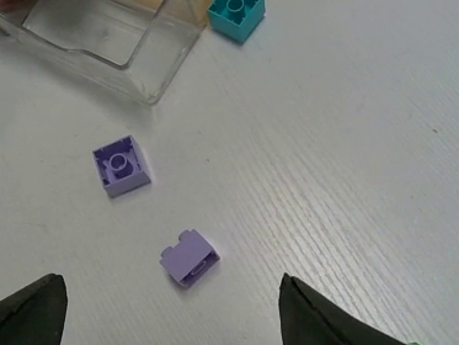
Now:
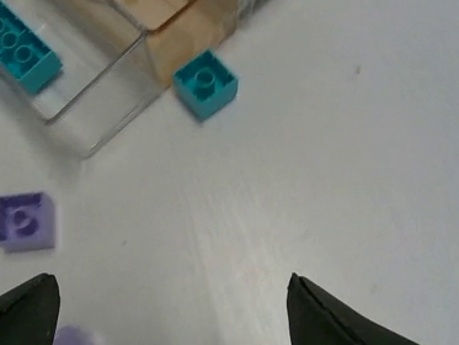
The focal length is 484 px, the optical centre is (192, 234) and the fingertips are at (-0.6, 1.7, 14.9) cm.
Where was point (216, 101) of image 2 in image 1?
[250, 22]
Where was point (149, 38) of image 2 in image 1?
out of view
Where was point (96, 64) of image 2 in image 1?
[138, 28]
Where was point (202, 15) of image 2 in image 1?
out of view
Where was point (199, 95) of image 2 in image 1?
[235, 19]
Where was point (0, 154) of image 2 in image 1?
[82, 123]
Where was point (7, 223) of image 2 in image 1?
[107, 171]
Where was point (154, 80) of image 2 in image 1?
[191, 23]
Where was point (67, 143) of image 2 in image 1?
[134, 98]
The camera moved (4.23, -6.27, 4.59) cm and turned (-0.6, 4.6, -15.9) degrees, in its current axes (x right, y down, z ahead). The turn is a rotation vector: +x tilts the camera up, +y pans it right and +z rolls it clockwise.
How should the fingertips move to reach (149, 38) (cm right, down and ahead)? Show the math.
Match in image 1: out of view, so can't triangulate
Estimated depth ≈ 27.4 cm
Right of the camera = (x − centre x) × depth ÷ focal length = (149 − 192) × 27.4 ÷ 484 = -2.4 cm
Down from the camera = (y − centre y) × depth ÷ focal length = (38 − 234) × 27.4 ÷ 484 = -11.1 cm
From the fingertips = (right, down, depth) − fingertips = (-2.4, -11.1, 27.4) − (-0.6, 1.7, 14.9) = (-1.8, -12.8, 12.5) cm
Between the fingers? no
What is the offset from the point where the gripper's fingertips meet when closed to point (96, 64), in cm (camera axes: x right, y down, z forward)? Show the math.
Match in image 1: (138, 28)
Lens distortion: small
With the camera's turn undone = (138, 28) rotated by (0.6, -4.6, 15.9) degrees = (159, 8)
Disparity in x = 159 − 96 = 63 px
Pixels from centre = 159 − 192 = -33 px
Depth = (focal length × move right − pixels from centre × move ahead) ÷ disparity = (484 × 4.23 − (-33) × 4.59) ÷ 63 = (2047.32 − (-151.47)) ÷ 63 = 2198.79 ÷ 63 = 34.9 cm
Right of the camera = (x − centre x) × depth ÷ focal length = (96 − 192) × 34.9 ÷ 484 = -6.9 cm
Down from the camera = (y − centre y) × depth ÷ focal length = (64 − 234) × 34.9 ÷ 484 = -12.3 cm
From the fingertips = (right, down, depth) − fingertips = (-6.9, -12.3, 34.9) − (-0.6, 1.7, 14.9) = (-6.3, -14.0, 20.0) cm
Between the fingers? no
